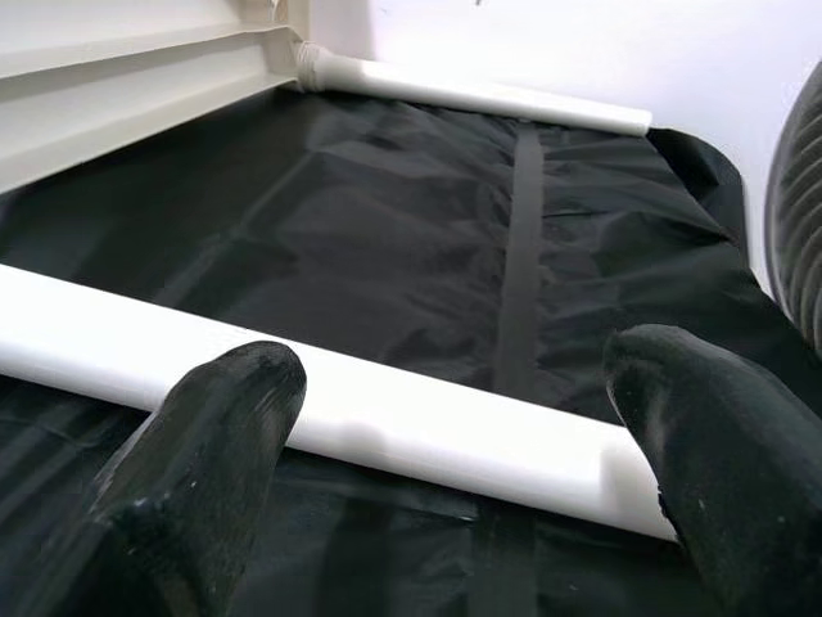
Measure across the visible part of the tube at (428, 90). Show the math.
Physical size ≈ 31.7 cm
Endpoints: (296, 64), (645, 134)
Size in pixels = √((645 − 296)² + (134 − 64)²) = 356 px
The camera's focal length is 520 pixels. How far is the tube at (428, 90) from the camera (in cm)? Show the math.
Distance from the camera = focal length × physical size ÷ size in pixels = 520 × 31.7 ÷ 356 = 46.3 cm
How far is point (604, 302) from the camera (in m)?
0.244
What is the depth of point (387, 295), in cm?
22.8
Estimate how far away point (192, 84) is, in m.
0.359
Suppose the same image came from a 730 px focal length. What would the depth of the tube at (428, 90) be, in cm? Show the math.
Distance from the camera = focal length × physical size ÷ size in pixels = 730 × 31.7 ÷ 356 = 65.0 cm
